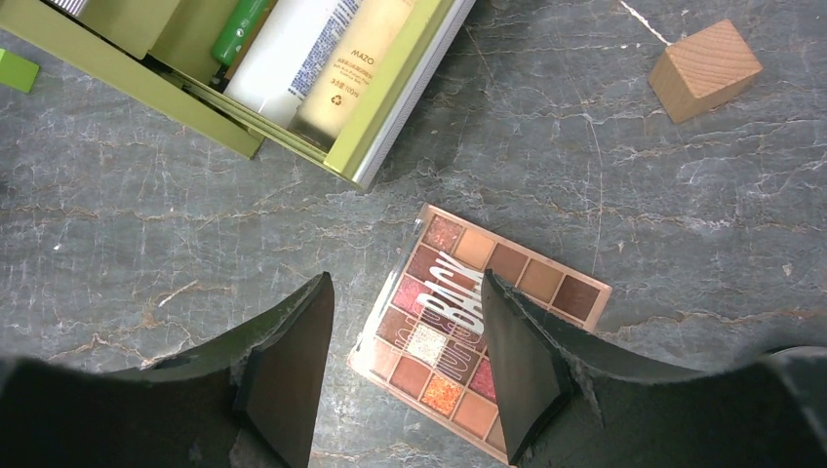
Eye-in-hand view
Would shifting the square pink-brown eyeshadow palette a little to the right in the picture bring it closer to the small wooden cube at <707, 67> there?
yes

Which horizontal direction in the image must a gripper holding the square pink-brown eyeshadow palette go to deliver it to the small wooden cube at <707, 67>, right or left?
right

